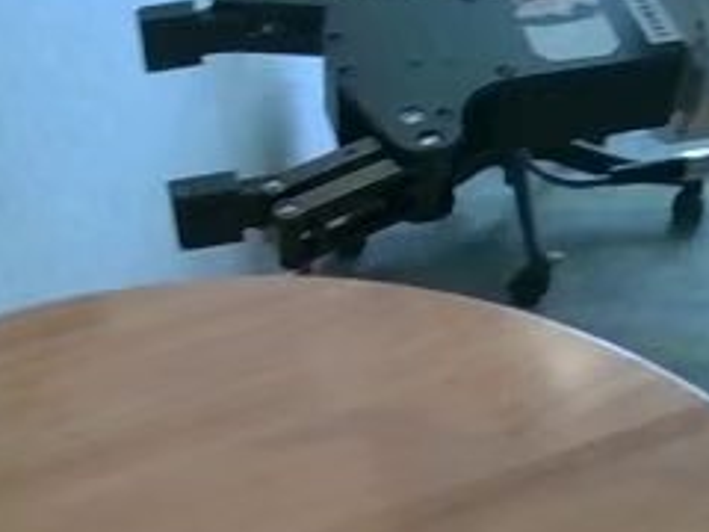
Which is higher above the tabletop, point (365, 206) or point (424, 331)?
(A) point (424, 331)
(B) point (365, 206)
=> (B)
